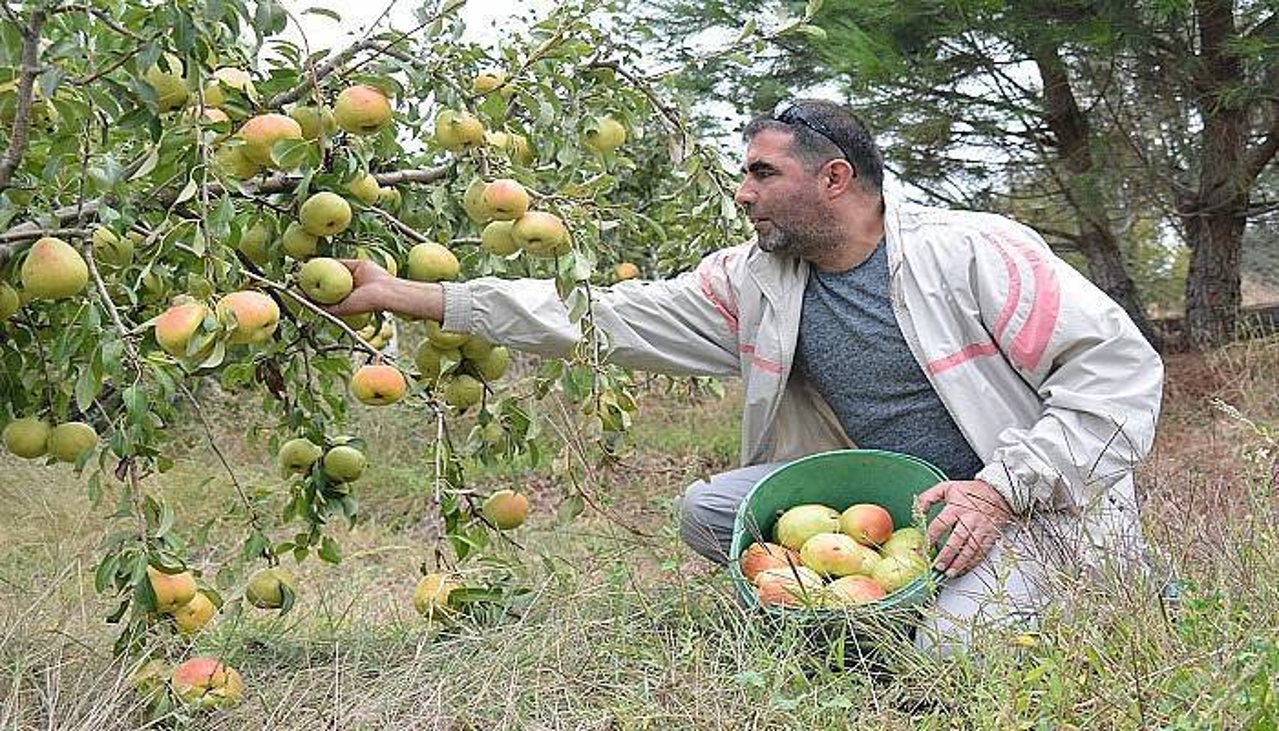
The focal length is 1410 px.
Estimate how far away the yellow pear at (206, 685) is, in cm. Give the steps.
Edge pixels: (169, 682), (242, 682)
Physical span ~ 10.5 cm
Span in the image = 242 - 169 = 73 px
Depth = focal length * physical span / span in the image = 1410 * 10.5 / 73 = 202.8 cm
